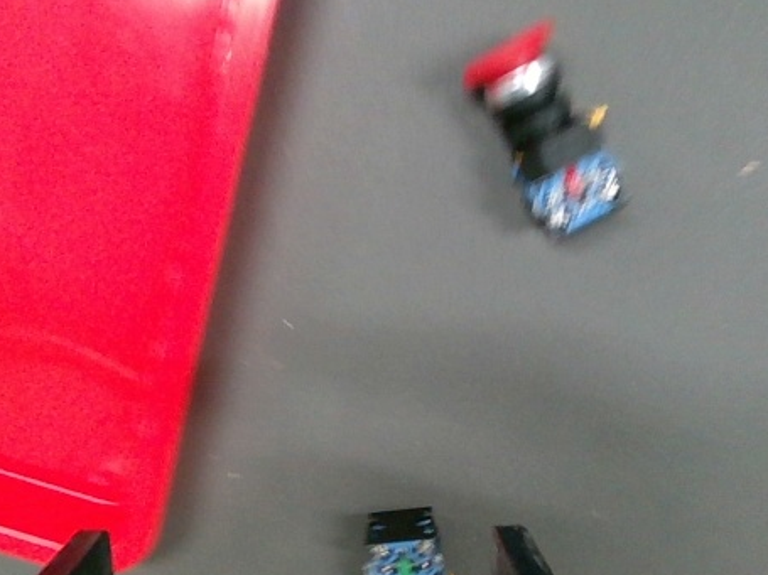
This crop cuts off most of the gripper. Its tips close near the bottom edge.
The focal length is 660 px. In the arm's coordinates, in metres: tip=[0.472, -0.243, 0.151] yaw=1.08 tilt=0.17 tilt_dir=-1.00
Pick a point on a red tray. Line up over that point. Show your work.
Red tray: pixel (31, 81)
Spot straight below the gripper: (351, 375)
Gap right in the image ≈ -0.142 m
Gap up in the image ≈ 0.140 m
Image right, in the arm's axes = (cos(yaw), sin(yaw)) = (cos(1.08), sin(1.08)) = (0.471, 0.882)
Image up, in the arm's axes = (-sin(yaw), cos(yaw)) = (-0.882, 0.471)
Move = gap right · image right + gap up · image up = -0.142 · (0.471, 0.882) + 0.140 · (-0.882, 0.471) = (-0.190, -0.059) m
Target = tip + move = (0.472, -0.243) + (-0.190, -0.059) = (0.282, -0.302) m
Distance to move = √((-0.190)² + (-0.059)²) = 0.199 m
Lined up before the move (within 0.02 m)? 0.199 ≥ 0.02, so no
